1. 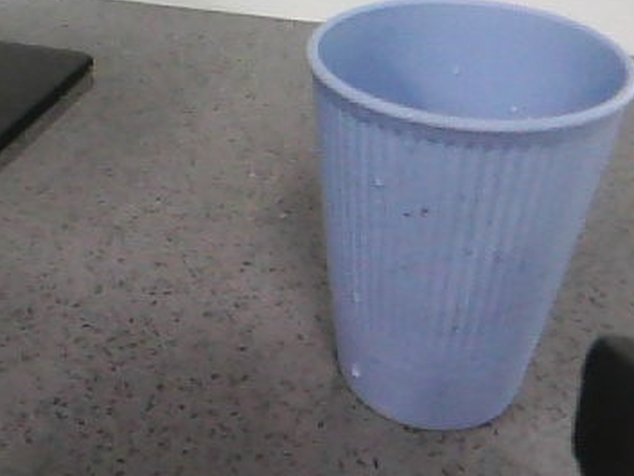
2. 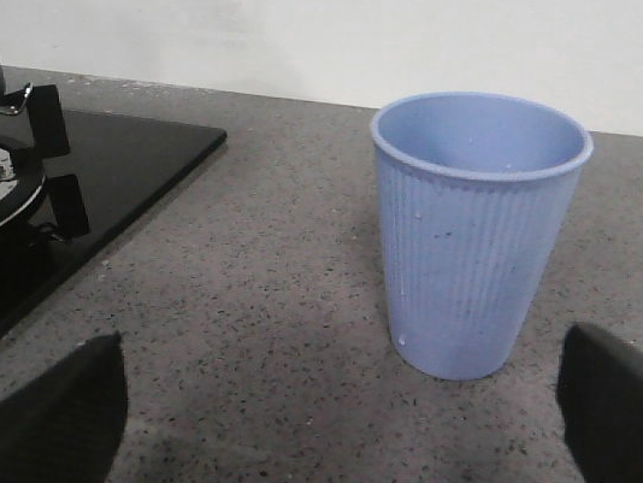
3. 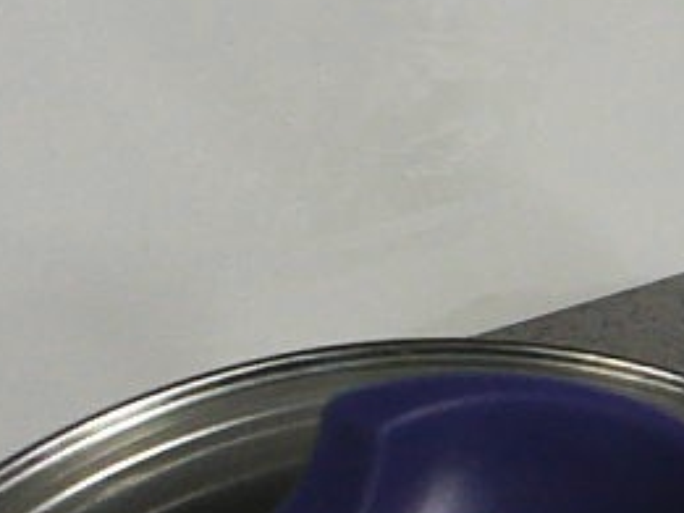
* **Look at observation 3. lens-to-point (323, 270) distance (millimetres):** 392
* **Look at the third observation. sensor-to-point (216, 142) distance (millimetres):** 359
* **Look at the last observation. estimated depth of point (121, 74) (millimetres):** 340
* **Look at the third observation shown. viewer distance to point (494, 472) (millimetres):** 115
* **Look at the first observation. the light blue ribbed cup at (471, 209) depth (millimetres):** 201
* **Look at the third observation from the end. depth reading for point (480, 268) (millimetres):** 213
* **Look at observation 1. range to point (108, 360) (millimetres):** 278
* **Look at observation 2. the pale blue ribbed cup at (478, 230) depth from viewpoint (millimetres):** 195
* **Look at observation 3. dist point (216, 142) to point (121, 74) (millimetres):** 32
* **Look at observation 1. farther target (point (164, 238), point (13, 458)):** point (164, 238)
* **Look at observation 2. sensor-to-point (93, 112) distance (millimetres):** 513
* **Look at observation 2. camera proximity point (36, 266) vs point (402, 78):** point (36, 266)
